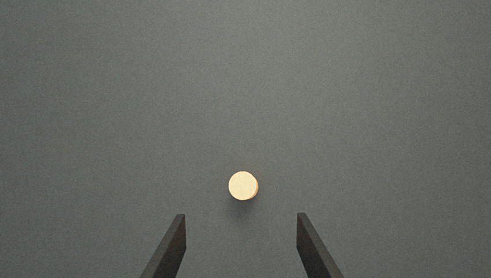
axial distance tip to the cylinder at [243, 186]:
0.089 m
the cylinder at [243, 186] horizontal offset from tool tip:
0.002 m right
